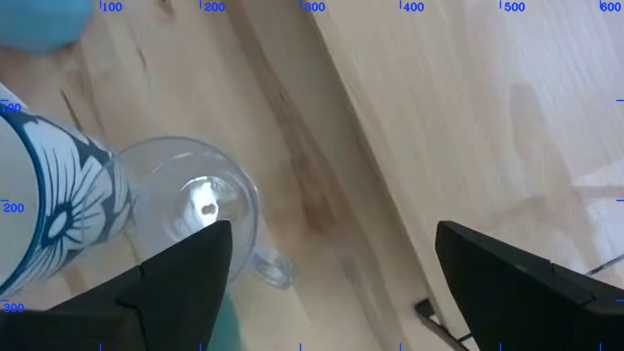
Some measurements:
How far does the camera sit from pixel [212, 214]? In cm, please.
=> 22.7 centimetres
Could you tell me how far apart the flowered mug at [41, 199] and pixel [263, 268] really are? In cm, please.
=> 13.6 centimetres
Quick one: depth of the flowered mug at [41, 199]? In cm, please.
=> 12.1 centimetres
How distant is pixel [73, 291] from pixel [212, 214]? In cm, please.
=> 10.1 centimetres
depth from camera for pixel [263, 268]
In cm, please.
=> 22.9 centimetres
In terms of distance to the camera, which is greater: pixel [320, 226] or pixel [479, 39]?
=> Pixel [320, 226]
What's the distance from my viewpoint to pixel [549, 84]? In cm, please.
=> 20.1 centimetres
